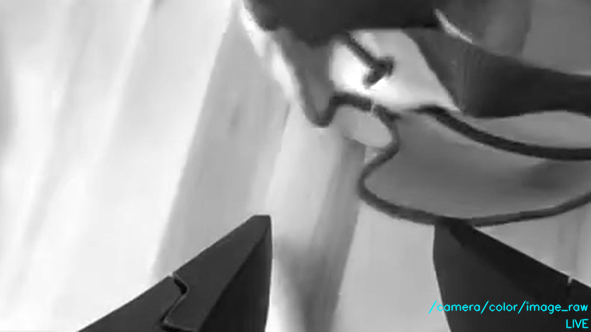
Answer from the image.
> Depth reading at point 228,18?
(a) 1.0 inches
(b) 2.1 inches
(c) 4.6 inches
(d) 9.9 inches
d
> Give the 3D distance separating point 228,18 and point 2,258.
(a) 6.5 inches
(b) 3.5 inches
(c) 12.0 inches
a
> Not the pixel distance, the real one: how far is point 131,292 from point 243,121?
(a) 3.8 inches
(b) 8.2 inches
a
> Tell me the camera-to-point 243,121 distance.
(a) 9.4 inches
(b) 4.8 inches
a
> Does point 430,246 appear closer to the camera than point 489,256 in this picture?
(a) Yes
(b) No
b
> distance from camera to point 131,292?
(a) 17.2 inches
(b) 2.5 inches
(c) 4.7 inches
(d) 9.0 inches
d
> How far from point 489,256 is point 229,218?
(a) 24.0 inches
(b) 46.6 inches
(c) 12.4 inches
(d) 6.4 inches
d
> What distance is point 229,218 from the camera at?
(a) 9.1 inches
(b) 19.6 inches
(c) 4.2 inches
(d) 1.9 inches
a
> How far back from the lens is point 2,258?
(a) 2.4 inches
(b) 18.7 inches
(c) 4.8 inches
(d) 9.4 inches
d
